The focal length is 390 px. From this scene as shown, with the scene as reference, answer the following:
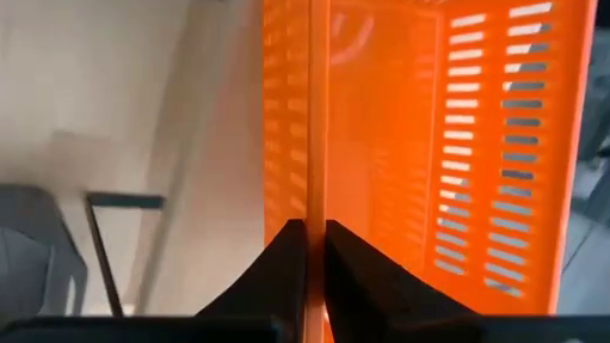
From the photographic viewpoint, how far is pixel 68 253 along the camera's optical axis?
0.753ft

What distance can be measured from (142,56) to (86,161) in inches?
3.40

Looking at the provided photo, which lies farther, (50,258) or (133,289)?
(133,289)

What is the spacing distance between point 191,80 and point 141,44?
0.045 metres

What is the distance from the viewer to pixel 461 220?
0.671 ft

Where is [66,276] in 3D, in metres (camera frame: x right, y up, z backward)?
(-0.161, -0.071, -0.250)

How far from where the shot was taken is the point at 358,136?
7.53 inches

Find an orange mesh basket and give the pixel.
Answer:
(439, 117)

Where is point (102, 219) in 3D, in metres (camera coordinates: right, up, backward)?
(-0.160, -0.038, -0.295)

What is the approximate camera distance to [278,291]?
0.066m

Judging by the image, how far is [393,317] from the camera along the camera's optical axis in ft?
0.199

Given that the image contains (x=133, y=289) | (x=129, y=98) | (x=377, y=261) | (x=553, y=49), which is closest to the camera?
(x=377, y=261)

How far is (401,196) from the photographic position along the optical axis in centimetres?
21.1

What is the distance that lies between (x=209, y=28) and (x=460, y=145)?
19.1cm

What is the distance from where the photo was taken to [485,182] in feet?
0.637

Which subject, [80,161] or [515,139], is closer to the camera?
[515,139]

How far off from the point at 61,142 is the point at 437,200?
24.5 centimetres

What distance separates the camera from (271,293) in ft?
0.212
